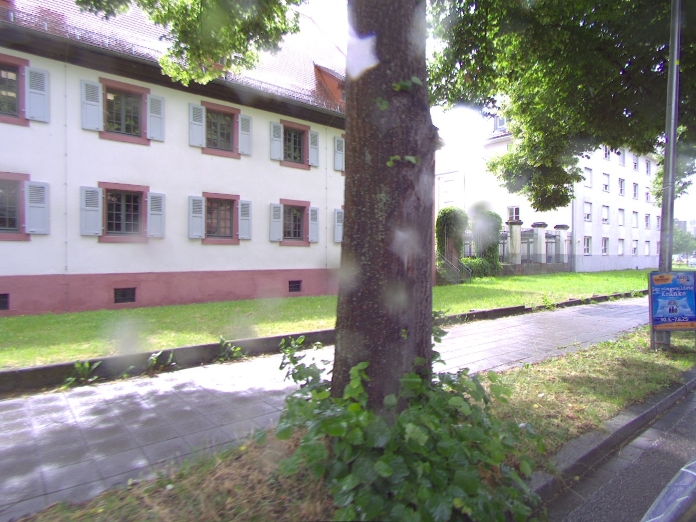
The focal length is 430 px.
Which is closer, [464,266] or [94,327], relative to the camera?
[94,327]

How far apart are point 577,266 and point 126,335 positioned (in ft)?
112

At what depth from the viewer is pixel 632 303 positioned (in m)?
13.2

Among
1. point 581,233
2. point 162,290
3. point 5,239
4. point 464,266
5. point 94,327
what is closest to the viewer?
point 94,327

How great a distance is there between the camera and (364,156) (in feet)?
8.69

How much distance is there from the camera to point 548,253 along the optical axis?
99.6 ft

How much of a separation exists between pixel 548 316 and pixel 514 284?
9919mm

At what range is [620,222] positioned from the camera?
3898 centimetres

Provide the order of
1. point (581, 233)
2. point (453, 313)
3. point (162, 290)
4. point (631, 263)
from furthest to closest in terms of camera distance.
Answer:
point (631, 263), point (581, 233), point (162, 290), point (453, 313)

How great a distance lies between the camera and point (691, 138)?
448 inches

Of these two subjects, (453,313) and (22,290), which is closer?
(453,313)

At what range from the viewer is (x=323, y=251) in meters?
18.0

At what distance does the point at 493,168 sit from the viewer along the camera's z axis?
14.9 m

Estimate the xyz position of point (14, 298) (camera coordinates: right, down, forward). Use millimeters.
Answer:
(-8828, 944, 11447)

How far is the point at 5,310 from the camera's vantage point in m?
11.3

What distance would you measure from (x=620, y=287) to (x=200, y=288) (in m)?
16.9

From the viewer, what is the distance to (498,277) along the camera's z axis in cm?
2286

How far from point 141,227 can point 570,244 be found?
3148cm

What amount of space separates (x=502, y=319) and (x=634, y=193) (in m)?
40.3

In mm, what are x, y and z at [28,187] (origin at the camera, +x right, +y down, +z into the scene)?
(-8612, -1912, 11614)

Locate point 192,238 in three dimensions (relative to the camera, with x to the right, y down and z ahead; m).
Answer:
(-5.23, -0.74, 14.53)

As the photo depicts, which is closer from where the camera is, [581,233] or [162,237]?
[162,237]

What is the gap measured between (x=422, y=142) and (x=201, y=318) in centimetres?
787
